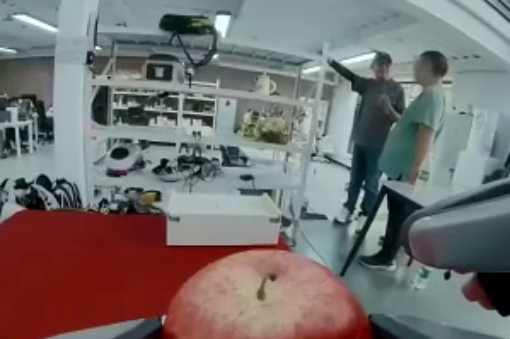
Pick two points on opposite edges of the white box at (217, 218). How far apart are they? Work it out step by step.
Real size ≈ 24.1 cm
Endpoints: (168, 218), (280, 218)
Size in pixels = 280 - 168 = 112 px
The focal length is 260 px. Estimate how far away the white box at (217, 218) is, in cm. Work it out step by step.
Distance = focal length * real size / size in pixels = 260 * 24.1 / 112 = 55.9 cm
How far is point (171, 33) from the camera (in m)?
1.758
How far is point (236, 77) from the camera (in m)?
5.844
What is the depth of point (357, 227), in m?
2.693
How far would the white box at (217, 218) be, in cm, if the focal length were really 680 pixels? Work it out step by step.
Distance = focal length * real size / size in pixels = 680 * 24.1 / 112 = 146.3 cm
